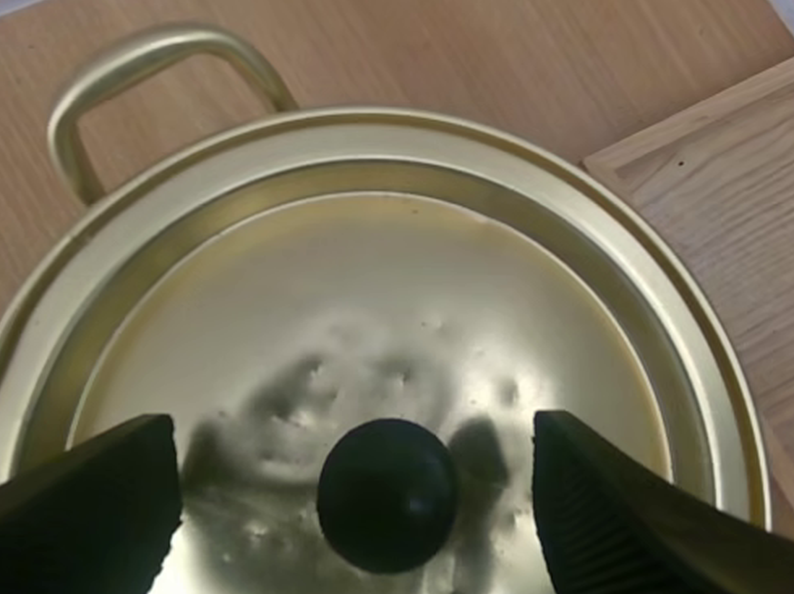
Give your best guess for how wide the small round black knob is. roughly 2.4 centimetres
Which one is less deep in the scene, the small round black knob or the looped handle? the small round black knob
